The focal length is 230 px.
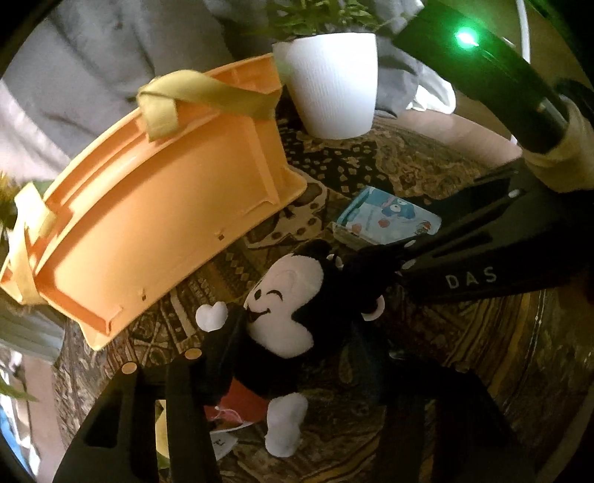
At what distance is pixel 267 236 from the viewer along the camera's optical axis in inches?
8.05

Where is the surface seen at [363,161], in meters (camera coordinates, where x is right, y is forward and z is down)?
(0.082, 0.247, -0.108)

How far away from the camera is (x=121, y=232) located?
134 millimetres

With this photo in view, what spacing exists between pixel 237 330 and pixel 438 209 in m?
0.161

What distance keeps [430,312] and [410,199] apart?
114 mm

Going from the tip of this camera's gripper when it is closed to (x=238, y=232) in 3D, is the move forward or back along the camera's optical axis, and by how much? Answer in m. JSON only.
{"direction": "forward", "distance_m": 0.068}

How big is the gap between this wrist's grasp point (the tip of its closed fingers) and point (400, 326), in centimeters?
7.2

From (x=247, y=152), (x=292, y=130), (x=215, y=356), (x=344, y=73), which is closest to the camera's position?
(x=215, y=356)

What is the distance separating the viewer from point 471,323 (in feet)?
0.389

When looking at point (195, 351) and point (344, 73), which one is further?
point (344, 73)

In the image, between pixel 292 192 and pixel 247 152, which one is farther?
pixel 292 192

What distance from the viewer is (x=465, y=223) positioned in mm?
77

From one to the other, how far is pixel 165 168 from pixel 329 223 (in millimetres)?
141

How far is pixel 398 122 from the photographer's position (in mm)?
302

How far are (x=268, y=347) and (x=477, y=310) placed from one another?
0.146m

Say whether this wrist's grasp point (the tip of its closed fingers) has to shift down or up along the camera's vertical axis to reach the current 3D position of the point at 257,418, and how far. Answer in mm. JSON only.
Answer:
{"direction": "down", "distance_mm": 56}

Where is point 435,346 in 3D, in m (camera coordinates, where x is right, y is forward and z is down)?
(0.092, 0.119, 0.061)

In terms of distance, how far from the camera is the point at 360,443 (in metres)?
0.094

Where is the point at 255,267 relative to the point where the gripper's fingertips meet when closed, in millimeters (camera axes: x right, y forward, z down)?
(-32, 57, -22)

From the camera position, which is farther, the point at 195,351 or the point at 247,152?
the point at 247,152

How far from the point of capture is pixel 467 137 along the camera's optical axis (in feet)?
0.844

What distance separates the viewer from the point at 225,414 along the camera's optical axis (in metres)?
0.092

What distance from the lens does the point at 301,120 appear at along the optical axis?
0.304 metres

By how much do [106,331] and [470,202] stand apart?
0.327 m

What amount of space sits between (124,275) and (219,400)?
156mm

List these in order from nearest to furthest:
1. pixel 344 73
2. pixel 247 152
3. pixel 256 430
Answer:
pixel 256 430 < pixel 247 152 < pixel 344 73

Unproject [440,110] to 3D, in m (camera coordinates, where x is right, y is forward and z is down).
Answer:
(0.293, 0.321, -0.283)
